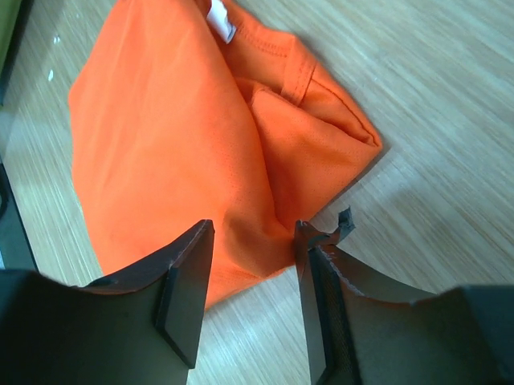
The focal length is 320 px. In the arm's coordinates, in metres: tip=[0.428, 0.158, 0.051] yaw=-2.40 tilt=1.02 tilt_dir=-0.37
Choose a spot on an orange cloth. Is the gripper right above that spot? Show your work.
Orange cloth: pixel (238, 134)
Spot straight below the gripper: (252, 230)
Offset right in the picture ≈ -0.011 m
Offset up in the picture ≈ 0.047 m
Picture right, in the arm's axes = (cos(yaw), sin(yaw)) = (cos(-2.40), sin(-2.40)) = (-0.737, -0.675)
Picture up, in the arm's axes = (-sin(yaw), cos(yaw)) = (0.675, -0.737)
Move = offset right * picture right + offset up * picture up = -0.011 * (-0.737, -0.675) + 0.047 * (0.675, -0.737) = (0.040, -0.027) m
Target = tip + move = (0.428, 0.158) + (0.040, -0.027) = (0.468, 0.131) m
Distance to move = sqrt(0.040^2 + (-0.027)^2) = 0.048 m
Lined up (within 0.02 m)? 0.048 >= 0.02, so no
